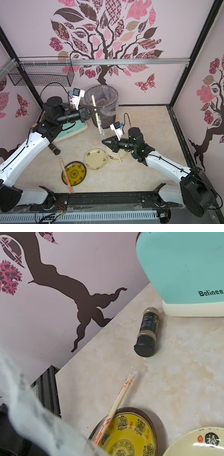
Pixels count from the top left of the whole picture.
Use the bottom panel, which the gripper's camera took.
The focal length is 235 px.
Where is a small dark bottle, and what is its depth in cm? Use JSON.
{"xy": [148, 330], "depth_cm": 49.2}
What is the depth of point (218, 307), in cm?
41.1
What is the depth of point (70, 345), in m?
0.749
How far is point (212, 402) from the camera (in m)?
0.345
